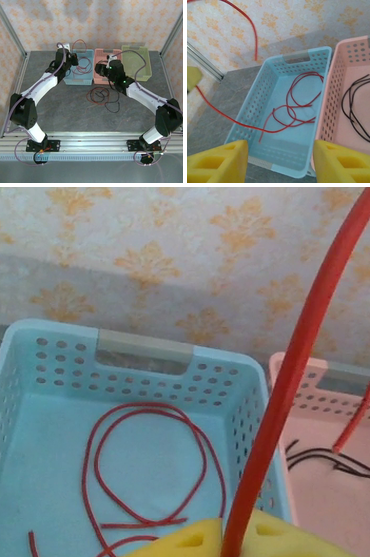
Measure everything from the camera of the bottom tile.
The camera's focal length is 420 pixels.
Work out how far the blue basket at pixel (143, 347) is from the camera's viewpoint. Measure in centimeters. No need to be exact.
35 cm.
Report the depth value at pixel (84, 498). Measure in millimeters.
336 mm.
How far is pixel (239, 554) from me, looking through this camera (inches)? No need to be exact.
3 in.
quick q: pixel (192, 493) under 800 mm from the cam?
Yes.
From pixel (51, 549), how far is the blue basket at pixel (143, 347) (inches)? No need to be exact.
7 in.
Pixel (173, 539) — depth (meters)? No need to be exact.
0.08 m.
